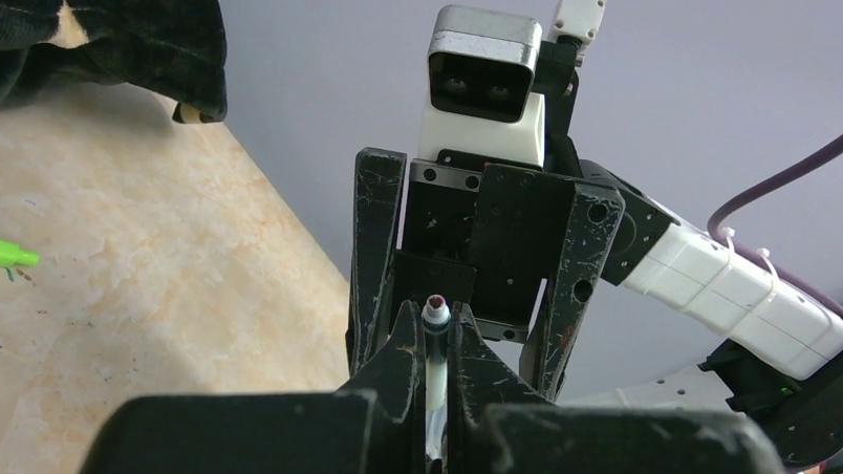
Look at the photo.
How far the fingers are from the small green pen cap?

30 centimetres.

